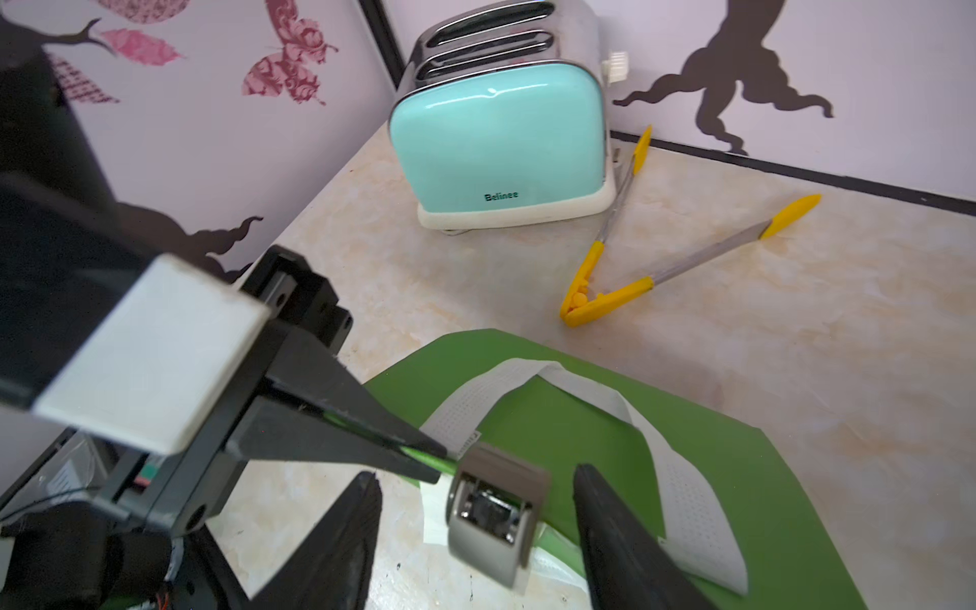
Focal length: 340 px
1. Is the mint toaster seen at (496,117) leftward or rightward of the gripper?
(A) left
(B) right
B
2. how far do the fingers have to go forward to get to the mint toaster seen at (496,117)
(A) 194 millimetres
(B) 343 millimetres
B
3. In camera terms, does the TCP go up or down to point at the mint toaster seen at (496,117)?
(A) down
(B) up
B
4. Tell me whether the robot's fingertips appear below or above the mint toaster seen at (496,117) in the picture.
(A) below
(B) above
A
